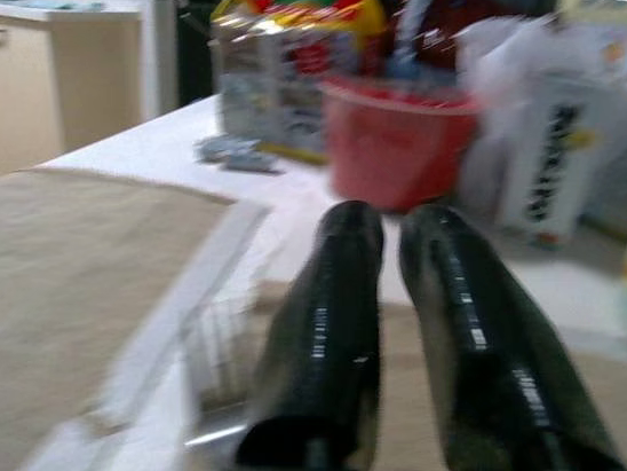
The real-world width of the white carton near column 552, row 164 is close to 5.1 centimetres.
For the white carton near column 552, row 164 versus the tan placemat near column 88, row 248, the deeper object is the white carton.
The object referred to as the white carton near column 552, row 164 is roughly 11.4 centimetres long.
